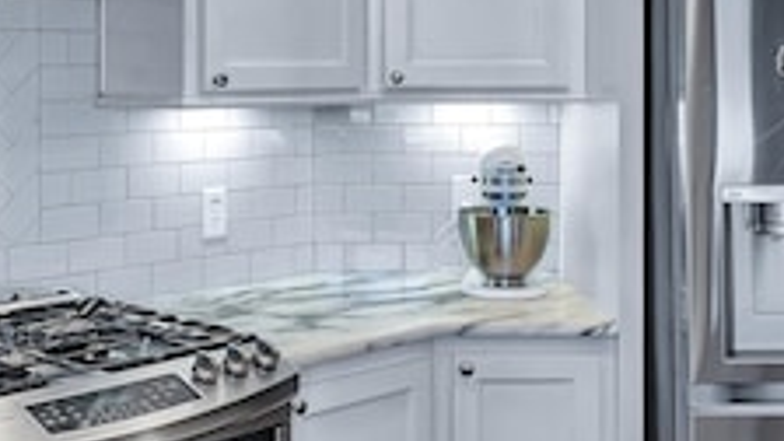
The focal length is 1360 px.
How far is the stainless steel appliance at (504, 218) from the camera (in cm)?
310.2
